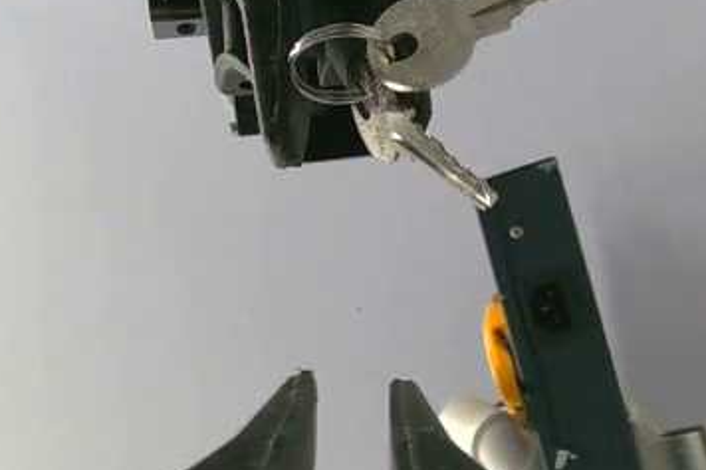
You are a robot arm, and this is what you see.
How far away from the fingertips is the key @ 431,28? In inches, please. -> 2.7 inches.
